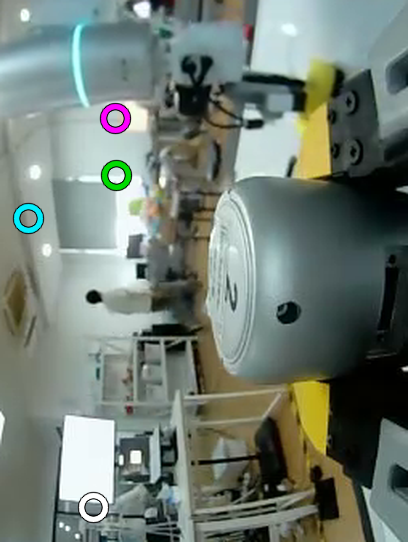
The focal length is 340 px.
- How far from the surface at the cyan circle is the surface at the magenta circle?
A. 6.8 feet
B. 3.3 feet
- A.
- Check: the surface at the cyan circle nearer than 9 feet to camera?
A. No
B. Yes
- A.
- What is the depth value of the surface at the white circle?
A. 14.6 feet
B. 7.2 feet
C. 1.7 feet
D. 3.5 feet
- A.
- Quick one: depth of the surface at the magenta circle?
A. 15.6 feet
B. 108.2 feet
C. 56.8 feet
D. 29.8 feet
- A.
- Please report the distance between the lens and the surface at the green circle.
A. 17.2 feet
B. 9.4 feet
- A.
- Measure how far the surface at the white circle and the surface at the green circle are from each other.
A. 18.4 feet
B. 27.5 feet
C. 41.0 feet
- A.
